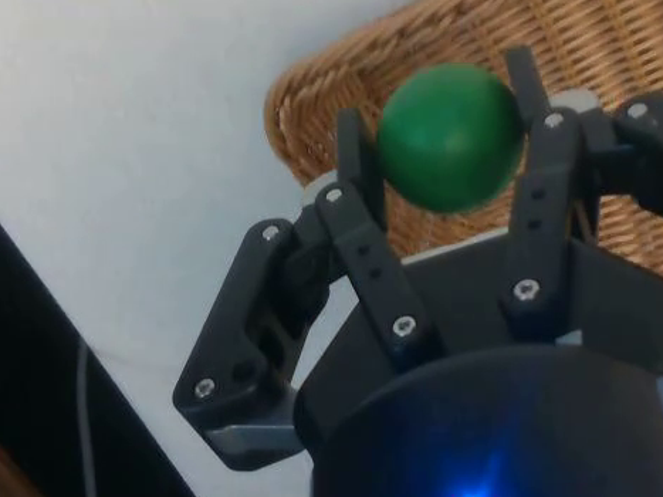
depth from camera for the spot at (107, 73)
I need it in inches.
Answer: approximately 17.6 inches
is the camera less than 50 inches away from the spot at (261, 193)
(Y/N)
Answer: Y
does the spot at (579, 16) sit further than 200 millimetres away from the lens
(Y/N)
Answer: Y
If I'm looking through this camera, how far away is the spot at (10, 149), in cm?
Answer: approximately 49.6 centimetres
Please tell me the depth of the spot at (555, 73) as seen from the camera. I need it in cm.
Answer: approximately 38.5 centimetres
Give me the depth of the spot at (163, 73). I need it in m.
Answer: approximately 0.441 metres
